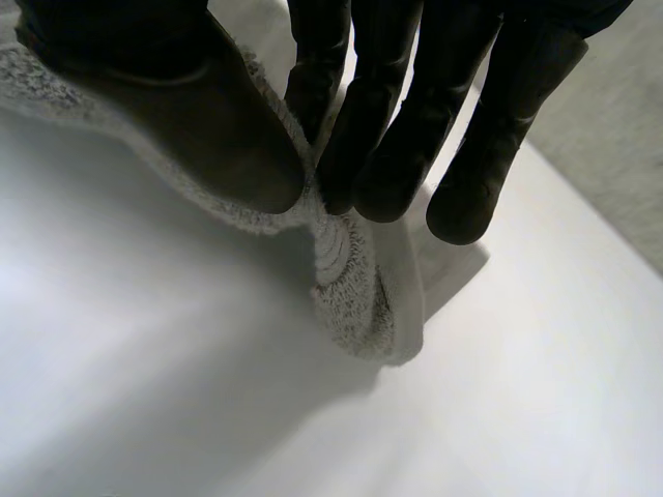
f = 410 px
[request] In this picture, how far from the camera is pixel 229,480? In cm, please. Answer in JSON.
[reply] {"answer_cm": 20.1}
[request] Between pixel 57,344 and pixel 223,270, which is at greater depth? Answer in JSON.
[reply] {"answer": "pixel 223,270"}
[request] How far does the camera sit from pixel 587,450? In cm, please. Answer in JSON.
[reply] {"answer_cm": 32.9}
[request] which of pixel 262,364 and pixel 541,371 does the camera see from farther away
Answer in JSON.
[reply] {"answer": "pixel 541,371"}
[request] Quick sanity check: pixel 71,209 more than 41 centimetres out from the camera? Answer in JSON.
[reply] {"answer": false}
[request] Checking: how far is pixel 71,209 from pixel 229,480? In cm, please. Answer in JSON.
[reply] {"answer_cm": 17.3}
